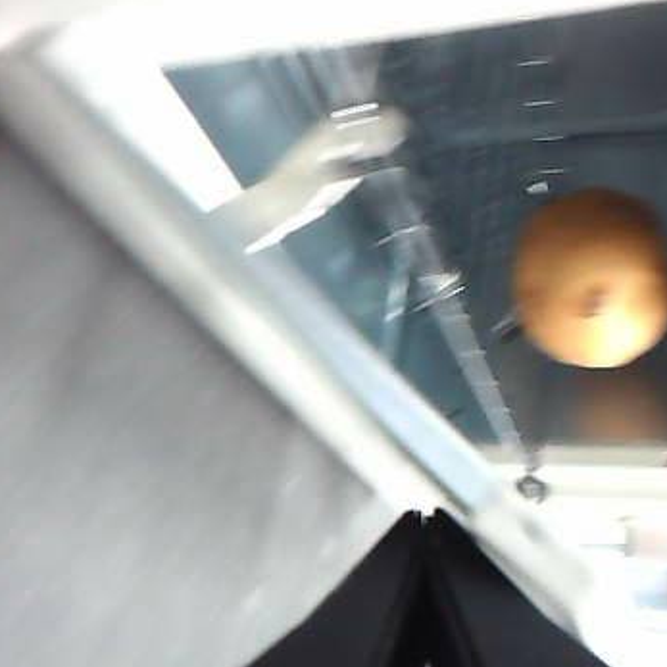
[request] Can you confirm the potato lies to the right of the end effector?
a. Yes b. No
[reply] a. Yes
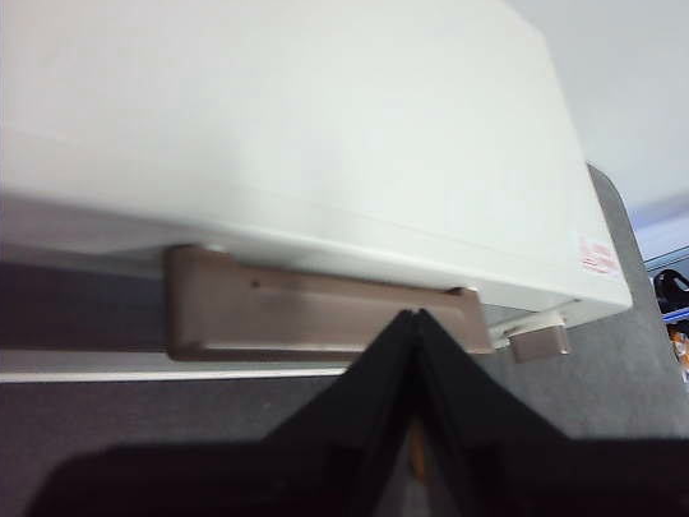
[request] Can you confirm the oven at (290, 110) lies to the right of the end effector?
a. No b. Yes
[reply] a. No
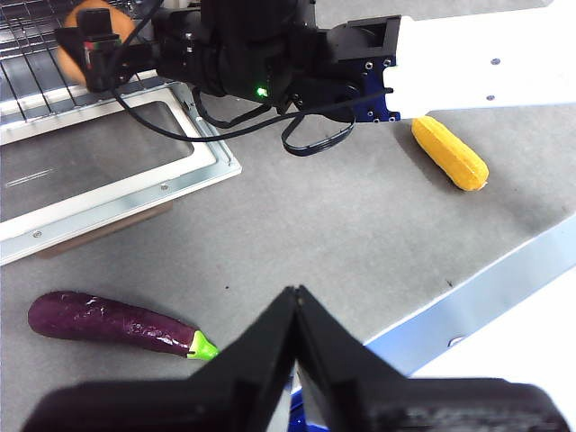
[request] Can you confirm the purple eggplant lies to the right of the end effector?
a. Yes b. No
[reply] b. No
